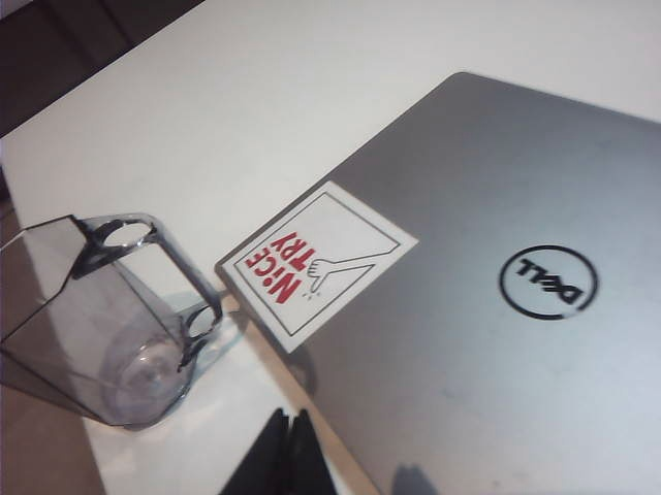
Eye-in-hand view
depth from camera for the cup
It's roughly 22.7 centimeters from the lens.
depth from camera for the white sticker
It's roughly 27.1 centimeters from the lens.
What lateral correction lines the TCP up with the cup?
10.5 centimeters to the left to line up with the cup.
